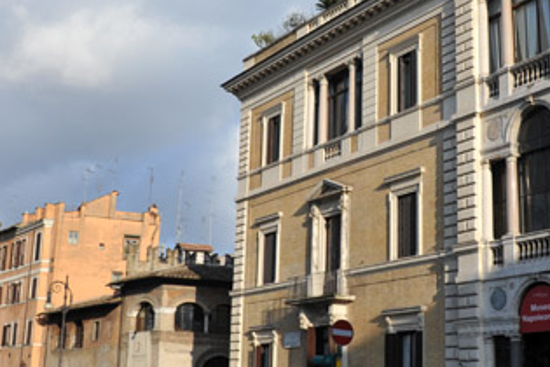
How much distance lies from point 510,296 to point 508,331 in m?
0.96

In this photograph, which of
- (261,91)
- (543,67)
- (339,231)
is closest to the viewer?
(543,67)

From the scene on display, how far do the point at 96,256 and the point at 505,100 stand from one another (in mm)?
41071

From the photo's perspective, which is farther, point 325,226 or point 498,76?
point 325,226

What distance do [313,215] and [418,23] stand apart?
27.3 feet

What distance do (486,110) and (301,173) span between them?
33.9 ft

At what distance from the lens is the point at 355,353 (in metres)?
29.8

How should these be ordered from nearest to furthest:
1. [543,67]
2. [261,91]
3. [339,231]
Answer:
[543,67], [339,231], [261,91]

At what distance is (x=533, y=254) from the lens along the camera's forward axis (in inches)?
923

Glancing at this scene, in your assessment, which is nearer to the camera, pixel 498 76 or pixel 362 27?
pixel 498 76

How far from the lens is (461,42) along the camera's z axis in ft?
88.9

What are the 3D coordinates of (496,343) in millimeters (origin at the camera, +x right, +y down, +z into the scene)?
(6320, 4567, 24440)

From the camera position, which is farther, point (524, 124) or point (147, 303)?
point (147, 303)

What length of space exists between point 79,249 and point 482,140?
40013 mm

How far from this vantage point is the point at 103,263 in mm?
60972

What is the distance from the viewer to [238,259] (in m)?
37.8

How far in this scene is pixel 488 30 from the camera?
26.8 m

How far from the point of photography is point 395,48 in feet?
101

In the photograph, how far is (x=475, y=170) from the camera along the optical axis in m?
25.6

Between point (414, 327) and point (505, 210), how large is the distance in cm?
503

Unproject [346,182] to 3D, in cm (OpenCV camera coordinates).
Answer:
(263, -3, 3189)

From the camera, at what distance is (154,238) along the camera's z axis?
62.7 metres

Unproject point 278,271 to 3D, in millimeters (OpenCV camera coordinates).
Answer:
(152, 3508, 34825)
